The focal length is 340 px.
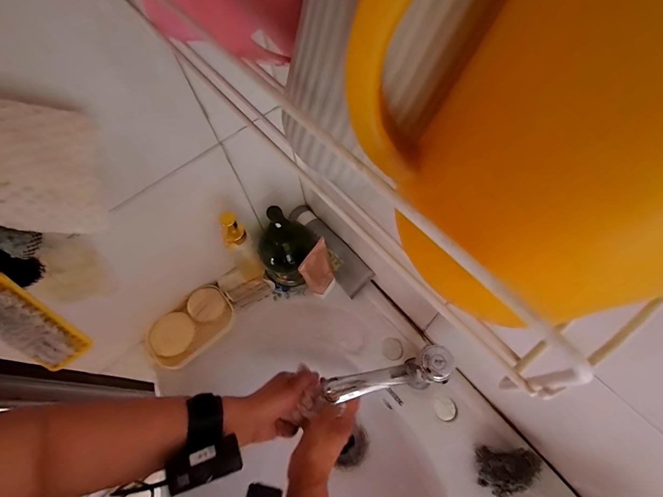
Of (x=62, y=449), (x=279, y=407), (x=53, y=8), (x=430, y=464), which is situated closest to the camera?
(x=53, y=8)

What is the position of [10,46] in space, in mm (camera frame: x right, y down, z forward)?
(-251, -158, 264)

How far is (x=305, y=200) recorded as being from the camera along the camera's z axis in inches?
21.91

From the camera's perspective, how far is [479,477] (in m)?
0.424

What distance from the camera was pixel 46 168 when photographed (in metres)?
0.225

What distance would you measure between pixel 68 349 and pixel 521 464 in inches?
18.99

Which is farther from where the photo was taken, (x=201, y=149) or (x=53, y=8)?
(x=201, y=149)

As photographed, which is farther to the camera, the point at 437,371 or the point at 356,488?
the point at 356,488

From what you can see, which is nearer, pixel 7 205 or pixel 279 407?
pixel 7 205

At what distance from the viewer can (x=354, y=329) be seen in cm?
52.6

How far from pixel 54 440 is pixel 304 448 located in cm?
24.4

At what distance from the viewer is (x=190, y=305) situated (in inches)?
20.77

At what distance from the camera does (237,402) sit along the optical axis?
0.403 metres

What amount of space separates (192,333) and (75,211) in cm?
31.2

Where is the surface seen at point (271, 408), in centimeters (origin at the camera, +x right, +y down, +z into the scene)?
(-7.4, 19.4, 40.9)

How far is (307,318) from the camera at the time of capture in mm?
539

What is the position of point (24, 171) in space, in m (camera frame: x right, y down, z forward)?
(-0.193, -0.049, 0.212)

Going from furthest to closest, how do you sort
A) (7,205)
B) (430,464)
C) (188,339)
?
(188,339), (430,464), (7,205)

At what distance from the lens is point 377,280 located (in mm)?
510

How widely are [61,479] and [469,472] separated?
0.446 m

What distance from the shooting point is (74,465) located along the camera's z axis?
11.98 inches

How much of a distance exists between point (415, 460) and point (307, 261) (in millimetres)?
317

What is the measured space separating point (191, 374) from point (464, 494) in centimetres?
40.7
